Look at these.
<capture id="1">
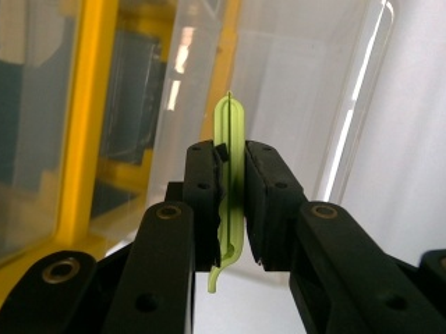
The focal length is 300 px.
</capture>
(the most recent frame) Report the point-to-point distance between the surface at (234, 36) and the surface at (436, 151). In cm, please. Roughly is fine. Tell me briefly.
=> I get 21 cm.
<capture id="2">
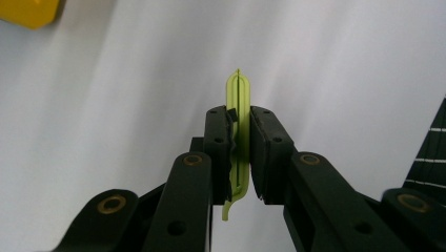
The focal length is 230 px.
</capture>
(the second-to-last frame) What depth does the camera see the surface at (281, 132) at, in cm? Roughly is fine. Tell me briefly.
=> I'd estimate 31 cm.
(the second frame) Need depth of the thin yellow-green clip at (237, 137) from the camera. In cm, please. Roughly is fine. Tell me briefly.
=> The thin yellow-green clip at (237, 137) sits about 10 cm away.
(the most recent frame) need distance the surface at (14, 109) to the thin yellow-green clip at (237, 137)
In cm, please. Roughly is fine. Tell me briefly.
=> approx 18 cm
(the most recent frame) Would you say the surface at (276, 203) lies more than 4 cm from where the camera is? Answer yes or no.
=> yes
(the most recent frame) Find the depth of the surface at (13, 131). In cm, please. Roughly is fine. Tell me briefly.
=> Estimated at 17 cm.
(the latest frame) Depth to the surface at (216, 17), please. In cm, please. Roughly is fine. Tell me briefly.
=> About 16 cm from the camera.
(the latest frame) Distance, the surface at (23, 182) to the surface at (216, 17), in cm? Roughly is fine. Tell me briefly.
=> Approximately 19 cm.
